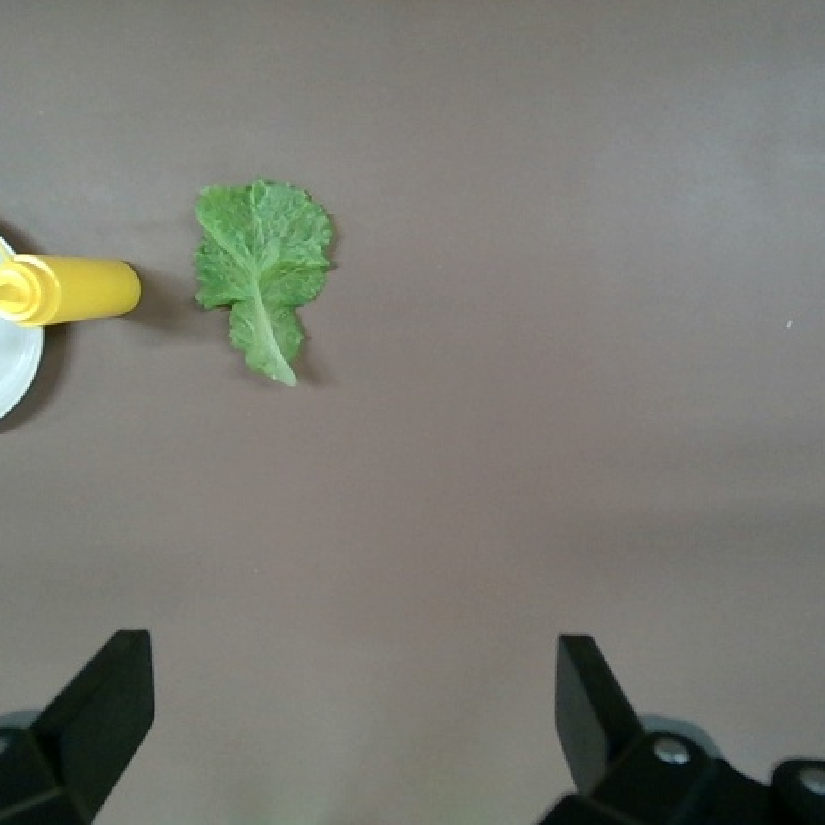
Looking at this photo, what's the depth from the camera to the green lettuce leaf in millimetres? 564
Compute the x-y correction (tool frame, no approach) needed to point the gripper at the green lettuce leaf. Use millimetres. left by 103, then up by 128
